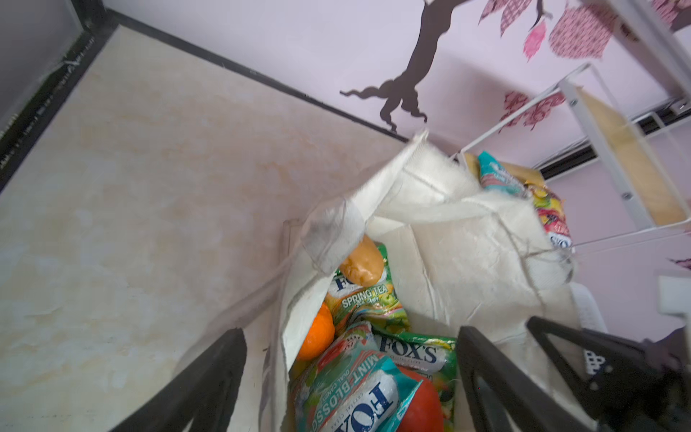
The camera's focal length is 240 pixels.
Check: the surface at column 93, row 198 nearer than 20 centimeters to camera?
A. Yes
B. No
B. No
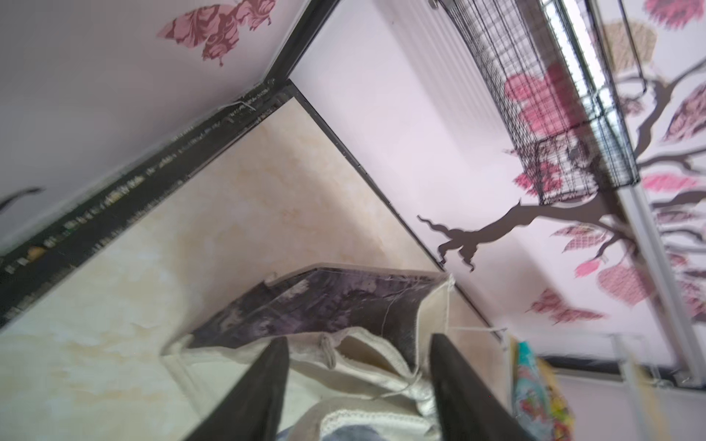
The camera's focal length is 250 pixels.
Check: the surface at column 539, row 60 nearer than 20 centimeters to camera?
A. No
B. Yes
A. No
